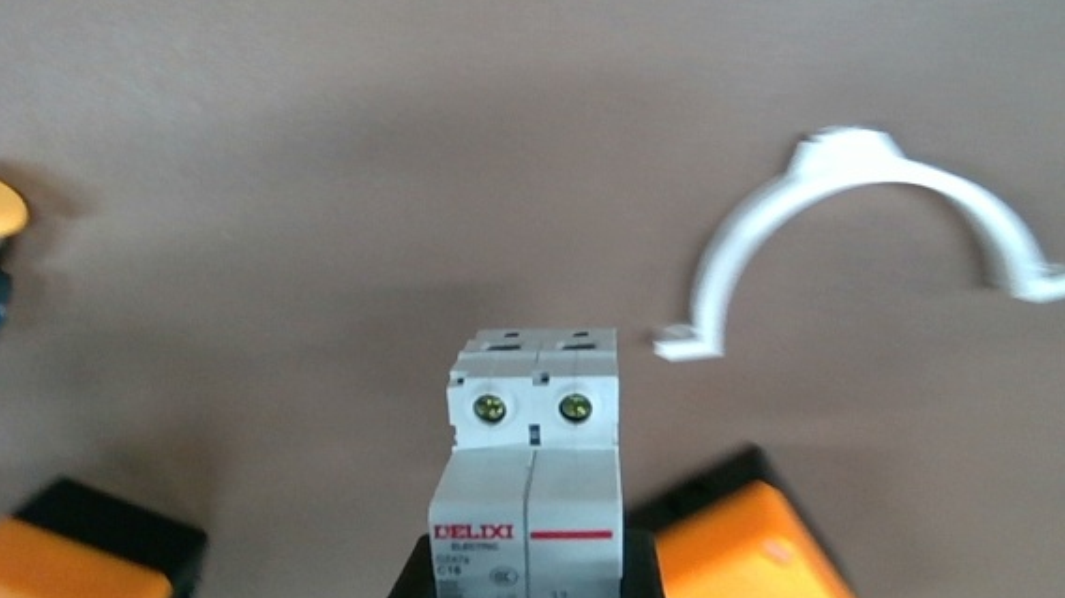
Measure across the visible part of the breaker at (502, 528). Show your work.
Actual size ≈ 3.5 cm
Edges: (430, 528), (621, 528)
Apparent size = 621 - 430 = 191 px
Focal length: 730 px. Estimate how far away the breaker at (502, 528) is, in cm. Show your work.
Distance = focal length × actual size / apparent size = 730 × 3.5 / 191 = 13.4 cm
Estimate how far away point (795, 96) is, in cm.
25.7
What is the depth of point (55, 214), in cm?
29.5
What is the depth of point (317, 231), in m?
0.288
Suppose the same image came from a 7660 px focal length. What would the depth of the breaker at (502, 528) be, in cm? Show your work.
Distance = focal length × actual size / apparent size = 7660 × 3.5 / 191 = 140.4 cm
